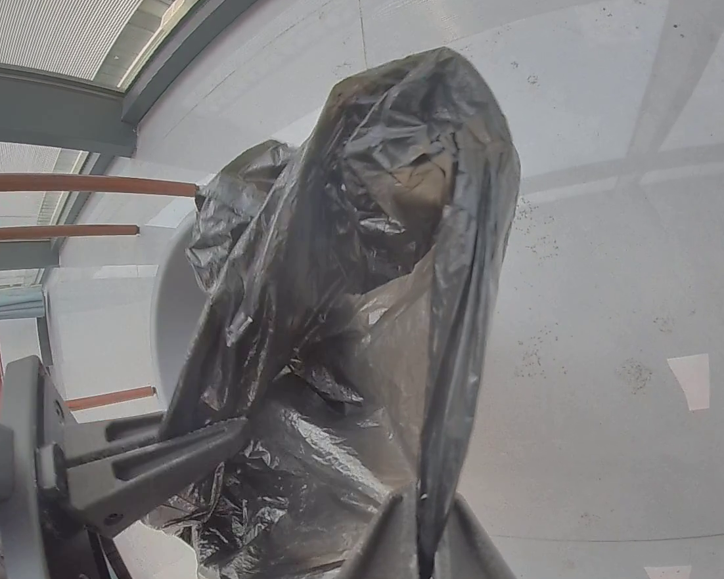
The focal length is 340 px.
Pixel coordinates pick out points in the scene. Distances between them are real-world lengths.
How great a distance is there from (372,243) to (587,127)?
0.314m

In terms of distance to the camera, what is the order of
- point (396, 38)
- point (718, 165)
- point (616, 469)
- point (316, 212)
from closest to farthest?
point (316, 212)
point (718, 165)
point (616, 469)
point (396, 38)

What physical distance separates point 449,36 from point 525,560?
0.650 meters

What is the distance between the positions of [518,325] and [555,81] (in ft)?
0.843

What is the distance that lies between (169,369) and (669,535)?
0.517 metres

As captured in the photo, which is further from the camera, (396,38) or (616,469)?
(396,38)

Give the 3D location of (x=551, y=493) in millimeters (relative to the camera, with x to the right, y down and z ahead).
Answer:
(203, 228, 301)

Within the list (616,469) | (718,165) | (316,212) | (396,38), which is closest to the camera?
(316,212)

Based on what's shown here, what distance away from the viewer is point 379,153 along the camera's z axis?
7.5cm

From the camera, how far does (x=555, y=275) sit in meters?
0.298

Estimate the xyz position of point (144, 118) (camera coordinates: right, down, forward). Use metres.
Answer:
(-0.619, -0.472, 0.850)

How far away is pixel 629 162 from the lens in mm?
249

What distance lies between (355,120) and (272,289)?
0.152 ft

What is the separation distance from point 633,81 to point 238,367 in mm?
394

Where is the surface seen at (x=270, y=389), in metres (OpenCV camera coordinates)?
(-0.031, 0.032, 0.109)

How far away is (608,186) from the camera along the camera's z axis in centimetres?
26.2

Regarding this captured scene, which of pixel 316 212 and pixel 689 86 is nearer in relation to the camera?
pixel 316 212

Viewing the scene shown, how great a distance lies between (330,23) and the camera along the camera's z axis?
455 mm

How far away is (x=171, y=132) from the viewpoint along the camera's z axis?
0.738 meters

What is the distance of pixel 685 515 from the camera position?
20.9 cm

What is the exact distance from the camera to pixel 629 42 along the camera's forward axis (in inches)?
9.15

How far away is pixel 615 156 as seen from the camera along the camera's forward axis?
0.256m

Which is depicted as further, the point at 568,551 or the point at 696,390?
the point at 568,551
